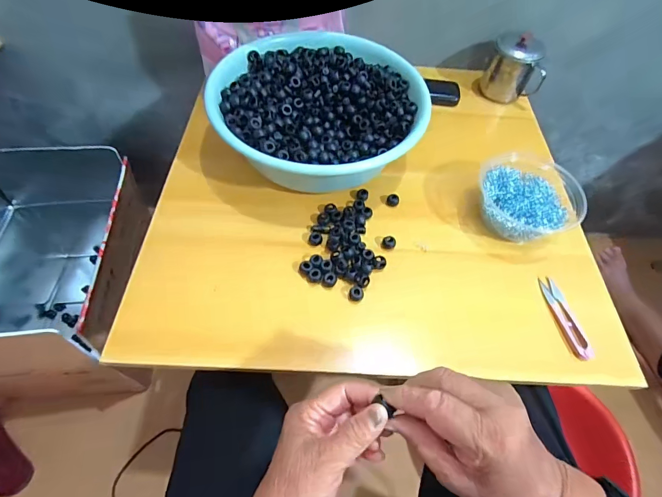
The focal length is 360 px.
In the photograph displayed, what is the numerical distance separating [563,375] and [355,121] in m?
0.416

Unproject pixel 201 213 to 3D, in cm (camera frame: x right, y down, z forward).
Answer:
(-16.8, -4.6, 46.4)

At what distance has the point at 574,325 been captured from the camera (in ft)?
1.393

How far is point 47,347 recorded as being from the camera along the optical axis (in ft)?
2.406

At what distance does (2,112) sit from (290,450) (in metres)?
1.044

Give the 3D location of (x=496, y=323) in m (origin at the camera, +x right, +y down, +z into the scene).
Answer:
(0.207, 0.093, 0.448)

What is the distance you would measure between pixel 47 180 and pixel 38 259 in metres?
0.208

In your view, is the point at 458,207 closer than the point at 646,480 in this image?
Yes

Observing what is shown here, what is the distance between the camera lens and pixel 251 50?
541 millimetres

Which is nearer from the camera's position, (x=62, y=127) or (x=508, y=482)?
(x=508, y=482)

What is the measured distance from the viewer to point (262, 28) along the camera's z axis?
0.562 metres

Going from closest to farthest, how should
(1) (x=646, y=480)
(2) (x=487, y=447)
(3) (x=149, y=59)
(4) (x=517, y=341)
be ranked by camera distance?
(2) (x=487, y=447) < (4) (x=517, y=341) < (3) (x=149, y=59) < (1) (x=646, y=480)

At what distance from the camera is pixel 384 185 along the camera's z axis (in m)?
0.524

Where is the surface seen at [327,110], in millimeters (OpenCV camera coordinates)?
(-5, -200, 522)

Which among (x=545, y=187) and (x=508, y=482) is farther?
(x=545, y=187)

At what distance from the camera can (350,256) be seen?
454 mm

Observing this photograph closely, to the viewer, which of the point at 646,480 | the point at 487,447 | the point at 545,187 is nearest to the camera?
the point at 487,447

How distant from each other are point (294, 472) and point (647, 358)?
3.576ft

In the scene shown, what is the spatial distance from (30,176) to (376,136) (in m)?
0.884

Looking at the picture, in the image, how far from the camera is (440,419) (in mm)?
235

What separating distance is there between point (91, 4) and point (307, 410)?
788 mm

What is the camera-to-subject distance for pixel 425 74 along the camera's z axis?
0.654m

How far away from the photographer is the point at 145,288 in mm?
413
